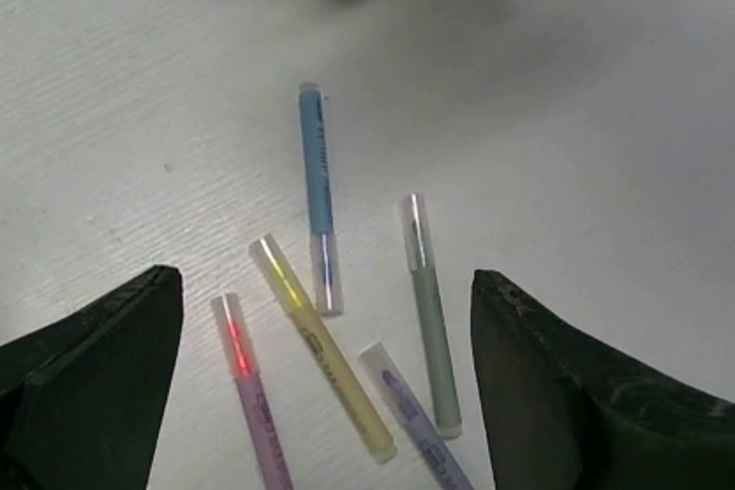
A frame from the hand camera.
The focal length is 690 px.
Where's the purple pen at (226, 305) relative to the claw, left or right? Left
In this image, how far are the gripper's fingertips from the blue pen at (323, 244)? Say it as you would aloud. Nineteen centimetres
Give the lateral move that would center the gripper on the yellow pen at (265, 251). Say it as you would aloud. Left by four centimetres
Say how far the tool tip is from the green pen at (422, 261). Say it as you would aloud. Twenty centimetres
